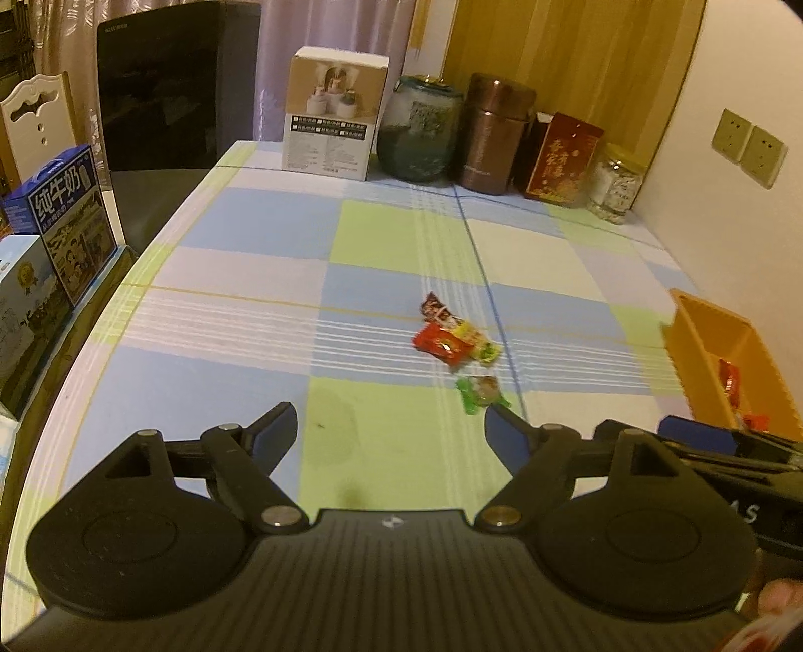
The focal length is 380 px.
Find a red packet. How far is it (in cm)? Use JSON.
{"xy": [433, 340], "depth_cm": 32.4}
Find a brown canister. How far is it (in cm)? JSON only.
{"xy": [495, 118], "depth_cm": 51.8}
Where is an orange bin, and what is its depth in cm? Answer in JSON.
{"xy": [709, 322], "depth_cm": 37.9}
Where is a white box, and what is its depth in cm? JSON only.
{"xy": [336, 89], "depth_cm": 44.9}
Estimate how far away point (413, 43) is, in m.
0.82
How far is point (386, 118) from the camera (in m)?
0.53
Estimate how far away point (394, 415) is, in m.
0.28
